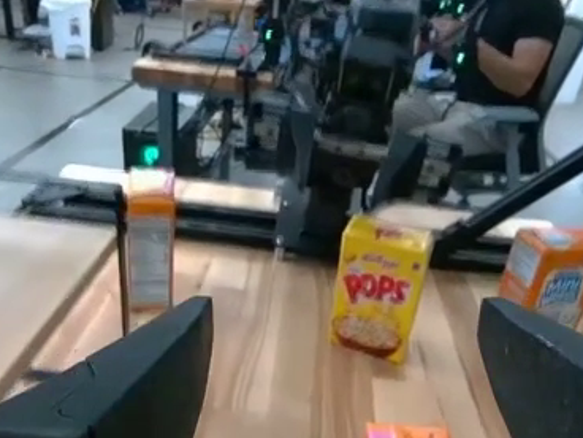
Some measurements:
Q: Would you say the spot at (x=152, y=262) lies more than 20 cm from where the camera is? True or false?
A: True.
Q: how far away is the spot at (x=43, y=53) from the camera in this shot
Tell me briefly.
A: That's 534 cm.
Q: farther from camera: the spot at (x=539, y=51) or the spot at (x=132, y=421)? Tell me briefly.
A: The spot at (x=539, y=51) lies farther out.
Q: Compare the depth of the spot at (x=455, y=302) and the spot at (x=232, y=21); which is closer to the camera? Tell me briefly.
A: Looks like the spot at (x=455, y=302).
